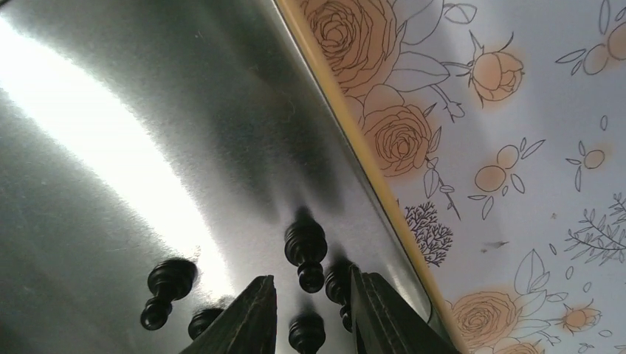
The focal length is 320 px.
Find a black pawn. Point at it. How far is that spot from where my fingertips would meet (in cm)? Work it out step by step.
Where the fingertips would meet: pixel (320, 292), depth ≈ 9.5 cm
Black pawn: pixel (173, 274), depth ≈ 11.6 cm
Forward = object depth − fingertip depth = 11.6 − 9.5 = 2.1 cm
Right of the fingertips ≈ -5.4 cm
Down from the fingertips ≈ 0.1 cm
Distance = √(forward² + right² + down²) = √(2.1² + (-5.4)² + 0.1²) = 5.8 cm
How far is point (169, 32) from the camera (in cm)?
9.0
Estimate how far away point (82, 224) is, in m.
0.109
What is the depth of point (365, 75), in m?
0.103
